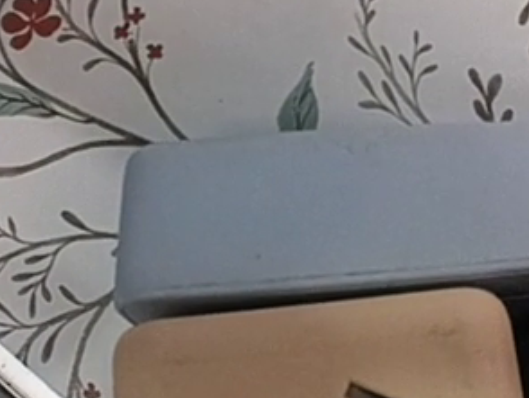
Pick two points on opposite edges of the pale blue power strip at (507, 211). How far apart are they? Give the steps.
Real span: about 2.7 cm
Endpoints: (502, 125), (513, 293)
Apparent span = sqrt((513 - 502)^2 + (293 - 125)^2) = 168 px
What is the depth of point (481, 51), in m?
0.140
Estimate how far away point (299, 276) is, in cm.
8.5
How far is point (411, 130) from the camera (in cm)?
9.4
